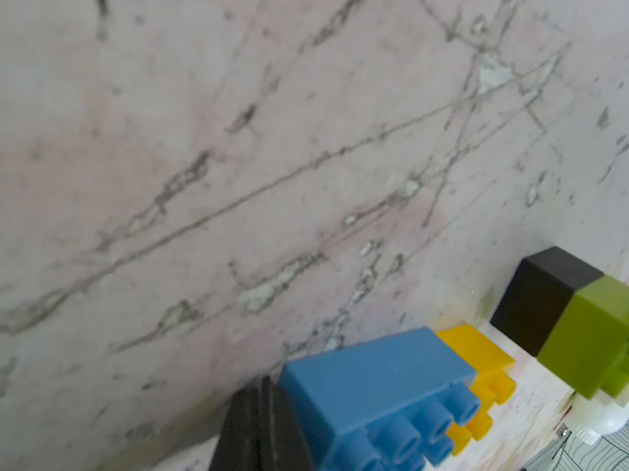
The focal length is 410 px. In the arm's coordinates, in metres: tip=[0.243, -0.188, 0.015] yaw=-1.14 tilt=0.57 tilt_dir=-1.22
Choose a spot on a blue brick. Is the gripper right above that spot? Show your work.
Blue brick: at (380, 394)
Spot straight below the gripper: (253, 402)
Error right in the image ≈ 0.026 m
Error up in the image ≈ 0.002 m
Image right, in the arm's axes = (cos(yaw), sin(yaw)) = (cos(-1.14), sin(-1.14)) = (0.418, -0.909)
Image up, in the arm's axes = (-sin(yaw), cos(yaw)) = (0.909, 0.418)
Move = error right · image right + error up · image up = 0.026 · (0.418, -0.909) + 0.002 · (0.909, 0.418) = (0.013, -0.023) m
Goal = tip + move = (0.243, -0.188) + (0.013, -0.023) = (0.256, -0.211) m
Length of the move = √(0.013² + (-0.023)²) = 0.026 m
Lined up (within 0.02 m)? 0.026 ≥ 0.02, so no
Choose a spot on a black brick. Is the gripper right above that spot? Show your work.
Black brick: at (542, 301)
Spot straight below the gripper: (253, 402)
Error right in the image ≈ 0.121 m
Error up in the image ≈ -0.022 m (as if seen from straight overhead; perspective puts the point's pixel above the landing spot)
Image right, in the arm's axes = (cos(yaw), sin(yaw)) = (cos(-1.14), sin(-1.14)) = (0.418, -0.909)
Image up, in the arm's axes = (-sin(yaw), cos(yaw)) = (0.909, 0.418)
Move = error right · image right + error up · image up = 0.121 · (0.418, -0.909) + (-0.022) · (0.909, 0.418) = (0.031, -0.119) m
Goal = tip + move = (0.243, -0.188) + (0.031, -0.119) = (0.274, -0.307) m
Length of the move = √(0.031² + (-0.119)²) = 0.123 m
Lined up (within 0.02 m)? 0.123 ≥ 0.02, so no
